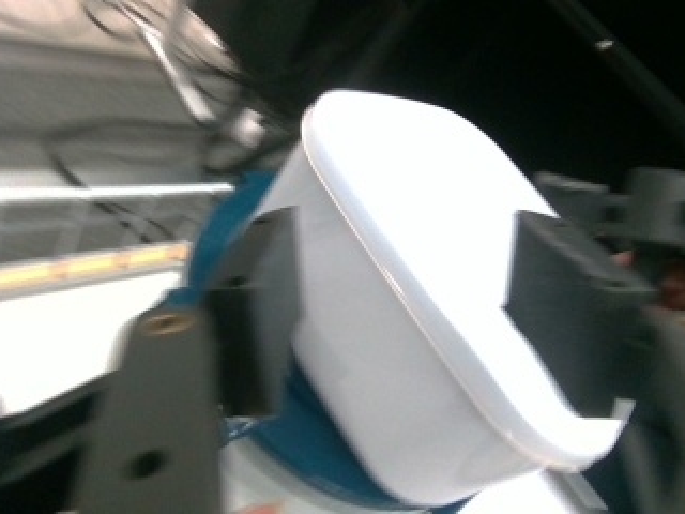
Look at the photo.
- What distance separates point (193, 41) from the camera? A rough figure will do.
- 187 cm
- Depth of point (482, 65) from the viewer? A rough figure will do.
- 136 cm
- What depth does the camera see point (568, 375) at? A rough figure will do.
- 9 cm
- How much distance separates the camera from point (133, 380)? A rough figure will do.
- 6 cm
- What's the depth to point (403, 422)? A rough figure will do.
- 13 cm
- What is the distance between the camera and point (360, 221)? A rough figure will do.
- 13 cm
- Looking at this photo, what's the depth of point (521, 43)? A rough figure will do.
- 128 cm
